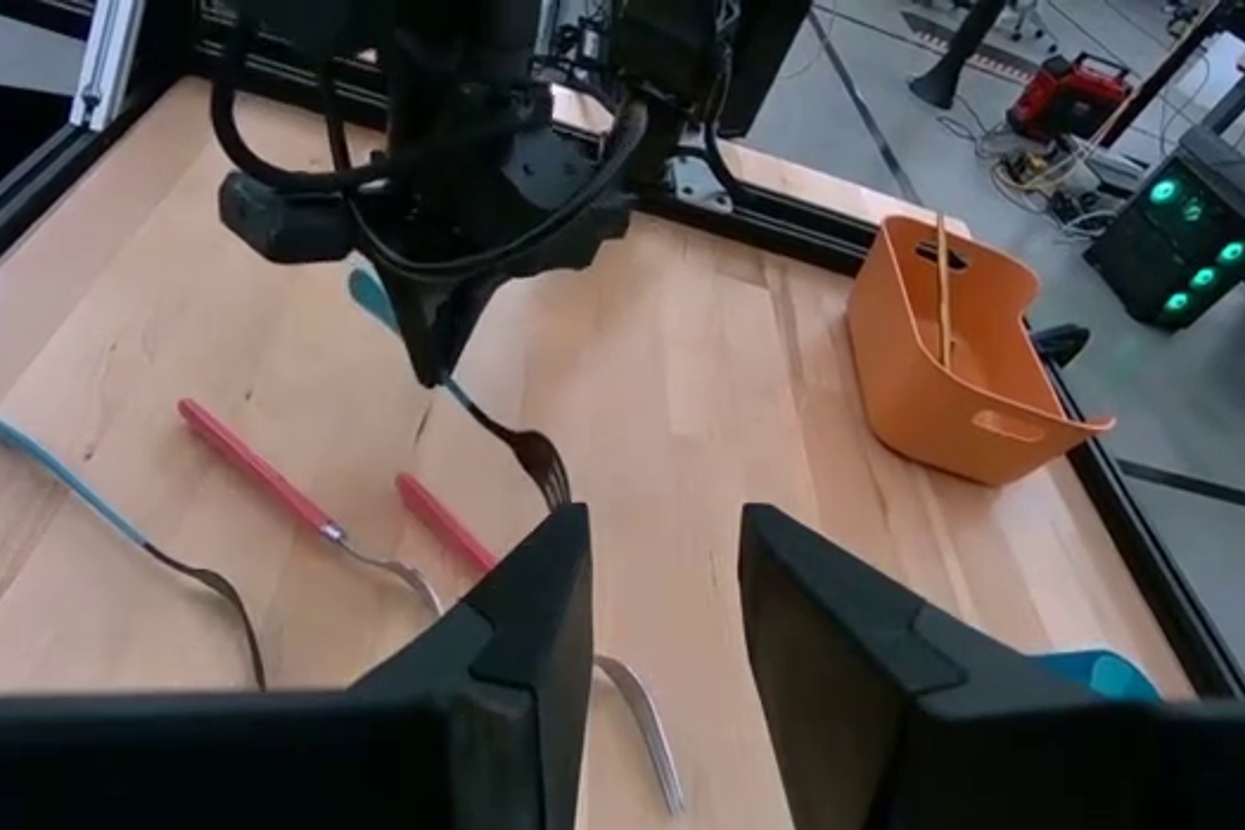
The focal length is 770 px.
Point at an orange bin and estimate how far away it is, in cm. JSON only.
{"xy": [973, 418], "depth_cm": 47.9}
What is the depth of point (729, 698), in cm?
35.9
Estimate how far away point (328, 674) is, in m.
0.309
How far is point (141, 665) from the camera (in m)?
0.289
